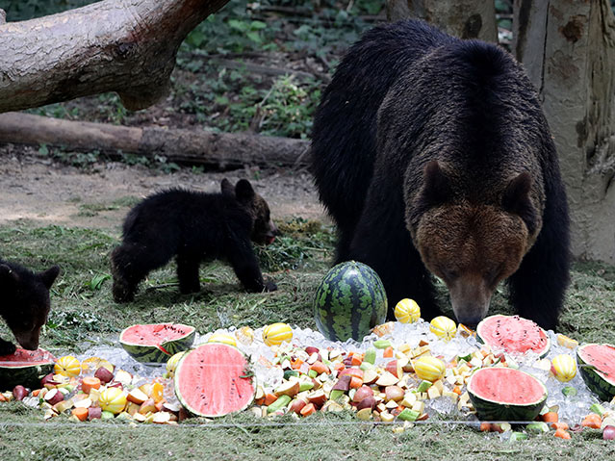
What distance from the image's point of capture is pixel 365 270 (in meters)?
10.1

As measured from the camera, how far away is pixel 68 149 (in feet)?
77.1

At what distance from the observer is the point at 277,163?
2423 cm

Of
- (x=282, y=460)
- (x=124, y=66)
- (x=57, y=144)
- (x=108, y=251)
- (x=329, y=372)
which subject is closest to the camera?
(x=282, y=460)

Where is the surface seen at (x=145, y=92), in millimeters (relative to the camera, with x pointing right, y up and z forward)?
(-1371, 1167, 13548)

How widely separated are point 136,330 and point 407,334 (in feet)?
5.28

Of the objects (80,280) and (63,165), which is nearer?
(80,280)

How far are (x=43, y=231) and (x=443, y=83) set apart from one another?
6.69 meters

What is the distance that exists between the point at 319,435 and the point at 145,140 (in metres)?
16.5

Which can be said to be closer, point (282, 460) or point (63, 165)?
point (282, 460)

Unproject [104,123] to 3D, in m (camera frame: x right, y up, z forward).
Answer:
(-3.16, 1.66, 24.86)

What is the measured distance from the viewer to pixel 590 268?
51.5ft

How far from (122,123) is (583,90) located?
12.2m

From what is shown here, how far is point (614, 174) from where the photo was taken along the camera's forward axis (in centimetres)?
1590

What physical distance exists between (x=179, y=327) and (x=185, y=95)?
18724 millimetres

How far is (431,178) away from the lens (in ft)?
31.7

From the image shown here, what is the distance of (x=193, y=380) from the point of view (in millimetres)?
7852

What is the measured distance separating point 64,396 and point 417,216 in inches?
121

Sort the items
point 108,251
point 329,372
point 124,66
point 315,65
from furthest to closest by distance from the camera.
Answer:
1. point 315,65
2. point 108,251
3. point 124,66
4. point 329,372

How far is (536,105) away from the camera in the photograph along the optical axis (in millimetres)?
11164

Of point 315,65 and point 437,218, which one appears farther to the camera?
point 315,65

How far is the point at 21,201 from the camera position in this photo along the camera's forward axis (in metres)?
19.7

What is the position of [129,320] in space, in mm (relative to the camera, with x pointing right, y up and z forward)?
(-1301, -654, 11672)
